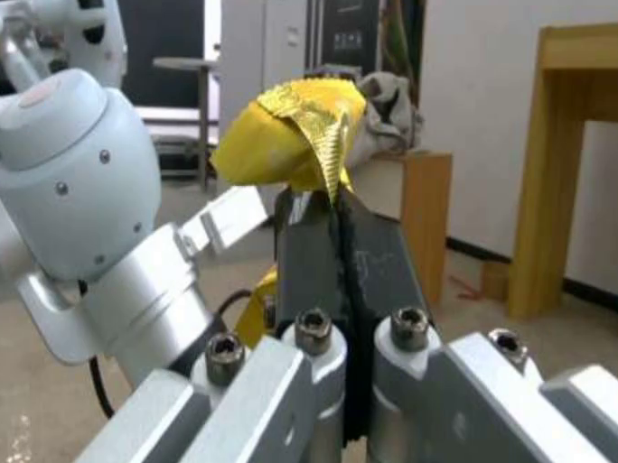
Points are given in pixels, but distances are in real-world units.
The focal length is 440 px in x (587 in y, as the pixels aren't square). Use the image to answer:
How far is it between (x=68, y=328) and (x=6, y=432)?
897mm

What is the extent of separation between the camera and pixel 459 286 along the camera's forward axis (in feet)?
6.323

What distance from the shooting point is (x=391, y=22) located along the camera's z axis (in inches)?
117.39

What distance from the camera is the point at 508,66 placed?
2146 millimetres

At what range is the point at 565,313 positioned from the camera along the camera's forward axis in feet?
5.754

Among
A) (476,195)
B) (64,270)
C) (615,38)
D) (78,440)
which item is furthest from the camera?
(476,195)

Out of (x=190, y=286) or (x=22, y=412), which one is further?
(x=22, y=412)

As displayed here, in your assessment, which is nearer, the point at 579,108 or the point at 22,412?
the point at 22,412

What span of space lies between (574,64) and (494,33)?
0.799 m

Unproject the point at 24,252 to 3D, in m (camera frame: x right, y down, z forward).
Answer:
(-0.170, 0.009, 0.254)

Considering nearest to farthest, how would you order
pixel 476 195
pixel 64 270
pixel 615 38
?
1. pixel 64 270
2. pixel 615 38
3. pixel 476 195

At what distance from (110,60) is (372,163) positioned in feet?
3.770

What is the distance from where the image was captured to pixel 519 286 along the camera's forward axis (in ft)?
5.523

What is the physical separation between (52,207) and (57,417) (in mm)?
936

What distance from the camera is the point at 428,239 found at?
160.8cm

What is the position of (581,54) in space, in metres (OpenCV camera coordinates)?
(0.877, -0.430, 1.440)

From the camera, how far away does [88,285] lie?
26.9 cm

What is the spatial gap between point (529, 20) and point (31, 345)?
7.326 ft

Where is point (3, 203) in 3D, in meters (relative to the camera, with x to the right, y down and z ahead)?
(-0.181, -0.012, 0.250)

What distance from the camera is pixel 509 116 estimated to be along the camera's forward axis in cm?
214.9

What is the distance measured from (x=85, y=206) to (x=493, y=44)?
231.0 centimetres

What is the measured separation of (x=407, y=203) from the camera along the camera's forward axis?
4.940 feet

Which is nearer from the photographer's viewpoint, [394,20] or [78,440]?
[78,440]
